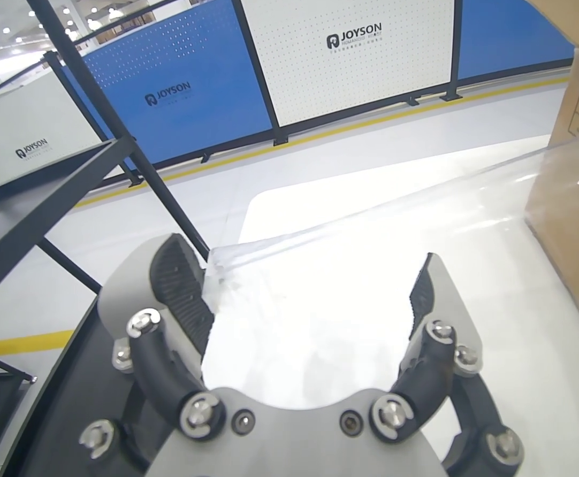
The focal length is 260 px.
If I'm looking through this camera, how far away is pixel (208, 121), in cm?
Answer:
Depth: 213 centimetres.
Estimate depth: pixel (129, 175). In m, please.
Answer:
The camera is 2.34 metres from pixel (129, 175).
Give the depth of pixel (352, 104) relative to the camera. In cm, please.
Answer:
Estimated at 209 centimetres.
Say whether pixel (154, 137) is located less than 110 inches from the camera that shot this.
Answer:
Yes
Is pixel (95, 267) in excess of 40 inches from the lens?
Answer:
Yes
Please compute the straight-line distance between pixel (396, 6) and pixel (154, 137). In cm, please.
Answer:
Roughly 209 centimetres.
